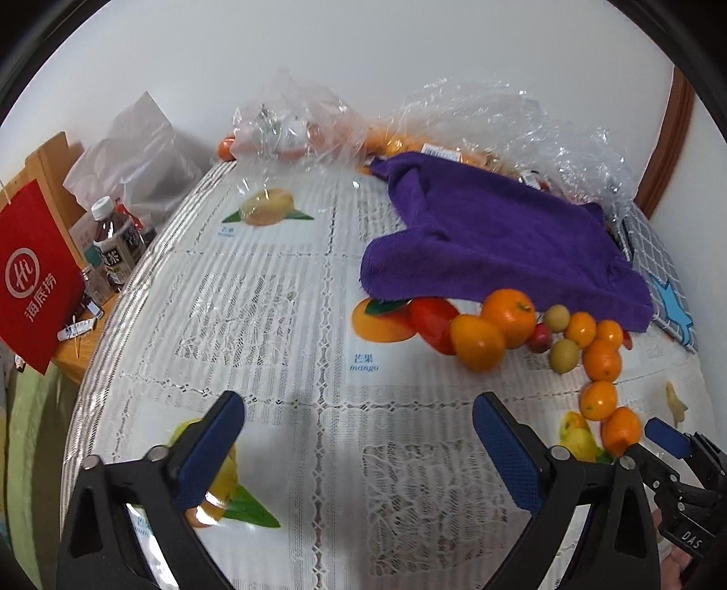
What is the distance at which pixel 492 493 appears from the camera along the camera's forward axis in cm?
12.1

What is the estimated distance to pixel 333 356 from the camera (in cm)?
16.9

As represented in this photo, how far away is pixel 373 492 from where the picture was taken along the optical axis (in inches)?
4.75

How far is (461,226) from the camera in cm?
27.0

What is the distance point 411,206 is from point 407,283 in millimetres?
90

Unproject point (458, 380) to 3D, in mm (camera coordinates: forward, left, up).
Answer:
(167, -63, -42)

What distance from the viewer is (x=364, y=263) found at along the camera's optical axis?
190 millimetres

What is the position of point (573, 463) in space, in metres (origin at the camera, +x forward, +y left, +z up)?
(0.055, -0.063, -0.044)

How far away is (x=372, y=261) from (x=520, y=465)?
0.154m

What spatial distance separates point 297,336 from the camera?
174mm

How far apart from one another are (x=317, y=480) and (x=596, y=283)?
1.178 ft

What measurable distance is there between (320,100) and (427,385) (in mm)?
346

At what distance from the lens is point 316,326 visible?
180mm

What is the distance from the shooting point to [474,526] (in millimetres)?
109

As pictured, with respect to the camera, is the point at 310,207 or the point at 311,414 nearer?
the point at 311,414

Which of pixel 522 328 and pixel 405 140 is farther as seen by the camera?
pixel 405 140

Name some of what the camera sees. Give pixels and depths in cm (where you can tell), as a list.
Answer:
- red bag (33, 272)
- orange (620, 429)
- purple towel (490, 236): 26.7 cm

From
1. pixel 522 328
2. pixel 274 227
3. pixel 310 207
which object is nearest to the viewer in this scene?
pixel 522 328
